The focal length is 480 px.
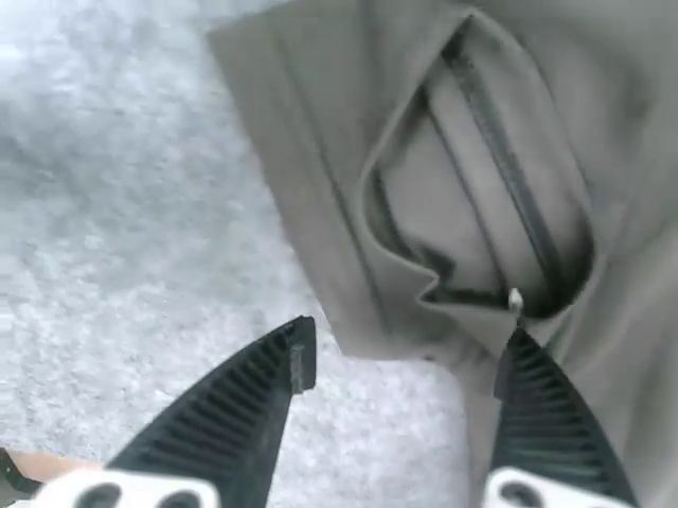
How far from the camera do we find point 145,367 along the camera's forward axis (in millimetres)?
189

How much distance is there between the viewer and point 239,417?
0.093 meters

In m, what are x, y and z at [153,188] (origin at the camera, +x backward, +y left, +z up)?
(-0.151, 0.062, 0.021)

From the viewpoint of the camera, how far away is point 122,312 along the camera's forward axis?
0.175 metres

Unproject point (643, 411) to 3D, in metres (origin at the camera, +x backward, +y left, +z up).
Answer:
(-0.172, -0.105, -0.056)

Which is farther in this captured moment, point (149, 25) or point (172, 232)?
point (172, 232)

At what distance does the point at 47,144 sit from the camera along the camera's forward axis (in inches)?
5.56

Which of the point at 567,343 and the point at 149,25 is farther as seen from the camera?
the point at 567,343

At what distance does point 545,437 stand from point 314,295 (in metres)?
0.099

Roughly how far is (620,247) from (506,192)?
0.040 m

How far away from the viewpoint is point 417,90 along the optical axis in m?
0.129

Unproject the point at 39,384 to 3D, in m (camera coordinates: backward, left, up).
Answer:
(-0.188, 0.122, -0.051)

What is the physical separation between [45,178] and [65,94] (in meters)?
0.028

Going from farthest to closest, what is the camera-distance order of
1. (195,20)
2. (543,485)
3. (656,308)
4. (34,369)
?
(34,369) > (656,308) > (195,20) > (543,485)

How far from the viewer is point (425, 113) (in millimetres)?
132

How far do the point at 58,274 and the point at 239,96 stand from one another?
90 millimetres

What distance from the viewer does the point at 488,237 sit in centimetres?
14.5

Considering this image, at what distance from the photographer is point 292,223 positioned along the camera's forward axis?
15.5 centimetres

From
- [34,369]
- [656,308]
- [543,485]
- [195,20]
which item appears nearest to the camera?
[543,485]

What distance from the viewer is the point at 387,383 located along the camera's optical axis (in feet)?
0.624

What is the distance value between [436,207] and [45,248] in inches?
5.03

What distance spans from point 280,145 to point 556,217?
85 mm
